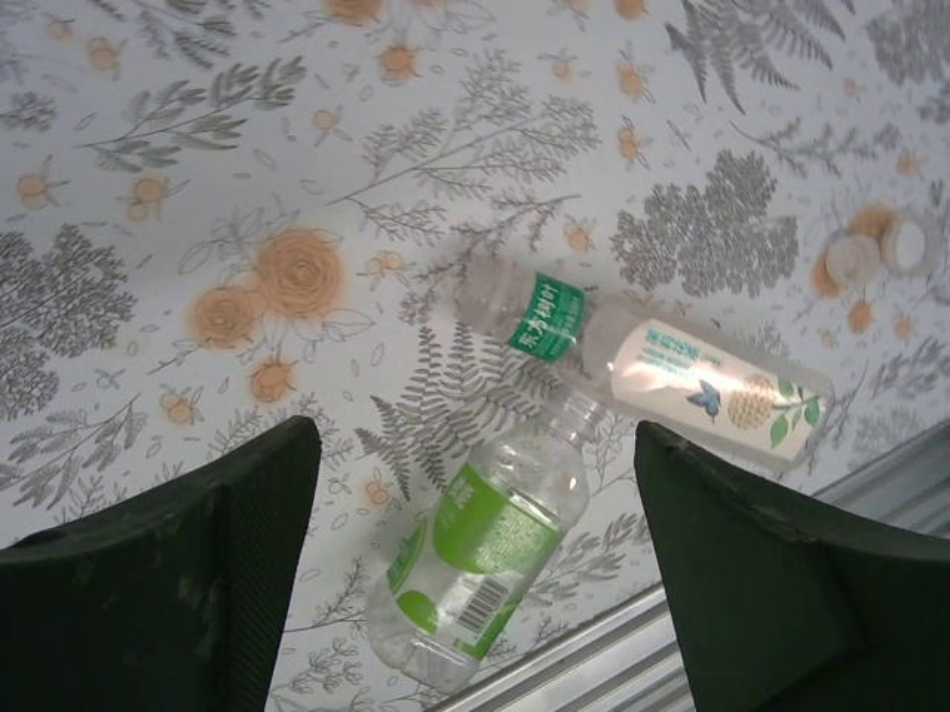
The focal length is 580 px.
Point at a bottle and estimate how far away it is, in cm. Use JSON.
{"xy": [456, 582], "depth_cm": 27.0}
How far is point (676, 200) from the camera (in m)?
0.344
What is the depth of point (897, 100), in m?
0.379
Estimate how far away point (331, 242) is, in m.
0.297
